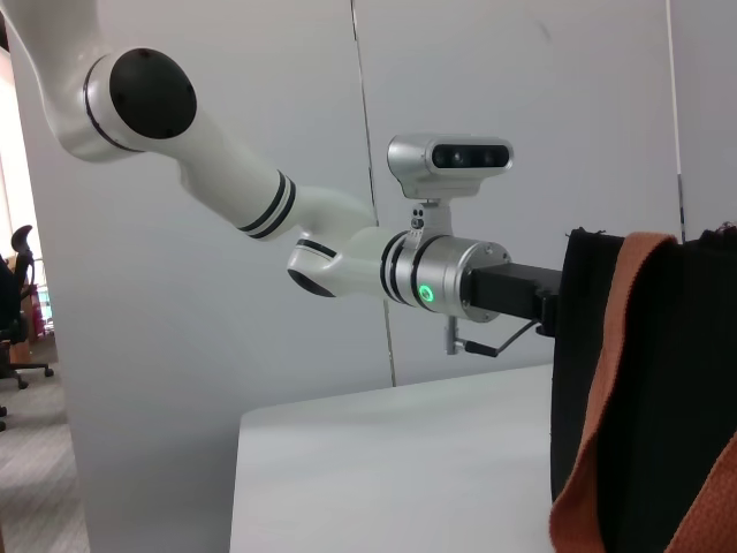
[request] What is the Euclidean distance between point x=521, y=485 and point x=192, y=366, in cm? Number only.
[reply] 44.4
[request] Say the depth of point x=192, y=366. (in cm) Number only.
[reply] 84.0
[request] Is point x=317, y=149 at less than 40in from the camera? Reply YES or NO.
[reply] YES
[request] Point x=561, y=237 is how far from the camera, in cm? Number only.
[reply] 88.8
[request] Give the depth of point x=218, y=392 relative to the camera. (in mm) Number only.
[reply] 846
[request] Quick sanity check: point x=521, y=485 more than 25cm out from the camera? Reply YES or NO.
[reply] YES
